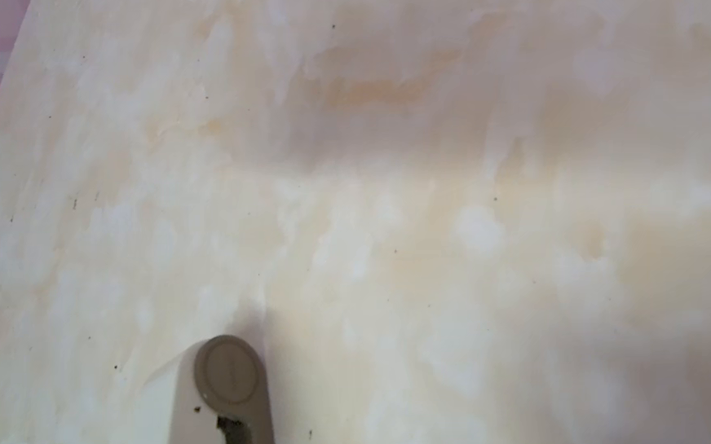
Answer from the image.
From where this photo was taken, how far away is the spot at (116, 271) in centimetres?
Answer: 29.3
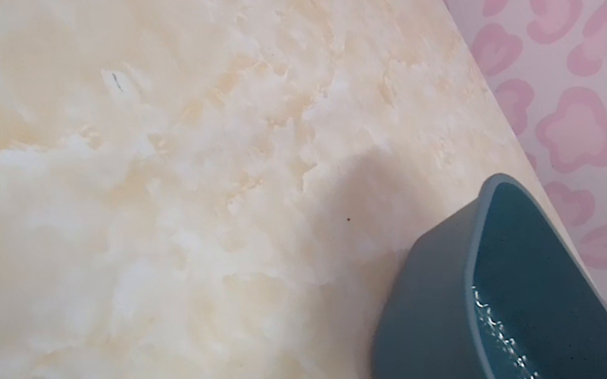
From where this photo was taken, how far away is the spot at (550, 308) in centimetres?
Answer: 32.4
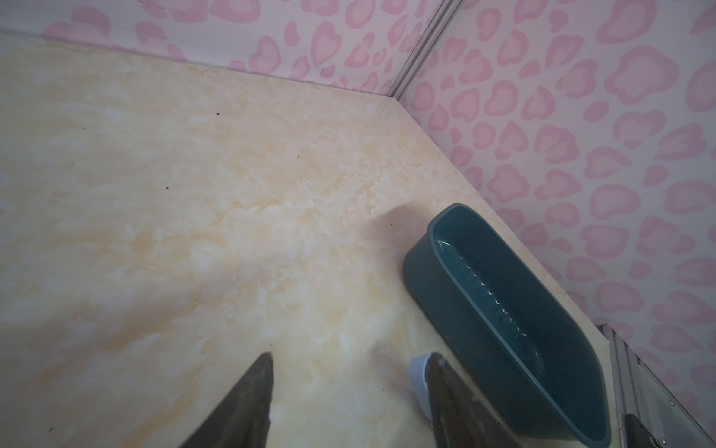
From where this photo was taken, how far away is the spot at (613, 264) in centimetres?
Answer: 52.7
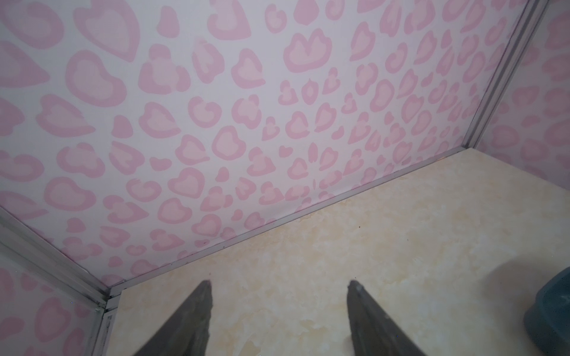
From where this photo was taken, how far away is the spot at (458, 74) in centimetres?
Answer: 54.0
